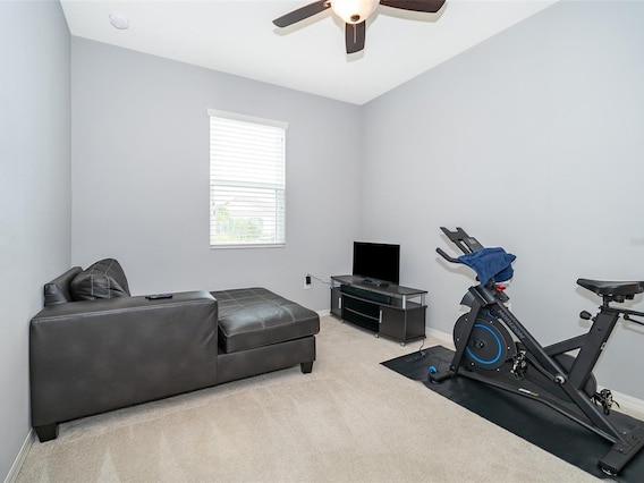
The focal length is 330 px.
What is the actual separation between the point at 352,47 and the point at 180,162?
6.85 feet

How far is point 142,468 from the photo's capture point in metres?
1.57

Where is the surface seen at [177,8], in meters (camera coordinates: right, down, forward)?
(-1.15, -1.85, 2.54)

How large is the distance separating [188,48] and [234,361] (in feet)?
9.62

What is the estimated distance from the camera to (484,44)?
313 centimetres

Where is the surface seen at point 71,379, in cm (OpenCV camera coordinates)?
(-141, 77, 177)

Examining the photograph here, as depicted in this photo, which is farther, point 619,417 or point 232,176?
point 232,176

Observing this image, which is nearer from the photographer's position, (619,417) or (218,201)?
(619,417)

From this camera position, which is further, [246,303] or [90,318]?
[246,303]

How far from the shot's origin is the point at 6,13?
4.53 ft

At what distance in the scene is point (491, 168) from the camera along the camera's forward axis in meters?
3.11

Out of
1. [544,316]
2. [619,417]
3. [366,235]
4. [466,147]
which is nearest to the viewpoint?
[619,417]

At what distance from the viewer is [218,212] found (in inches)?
145

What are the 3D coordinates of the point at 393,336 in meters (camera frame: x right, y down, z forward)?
(0.75, 0.99, 3.45)

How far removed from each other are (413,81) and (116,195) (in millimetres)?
3468

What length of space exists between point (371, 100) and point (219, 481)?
14.5 feet

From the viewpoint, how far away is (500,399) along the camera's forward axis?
235cm

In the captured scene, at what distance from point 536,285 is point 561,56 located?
1.81 meters

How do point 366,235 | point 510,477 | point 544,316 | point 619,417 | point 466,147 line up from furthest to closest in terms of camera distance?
point 366,235 → point 466,147 → point 544,316 → point 619,417 → point 510,477

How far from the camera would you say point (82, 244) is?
2962 mm

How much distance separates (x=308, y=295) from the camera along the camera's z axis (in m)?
4.32

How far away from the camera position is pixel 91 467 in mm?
1557

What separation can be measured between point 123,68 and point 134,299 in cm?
243
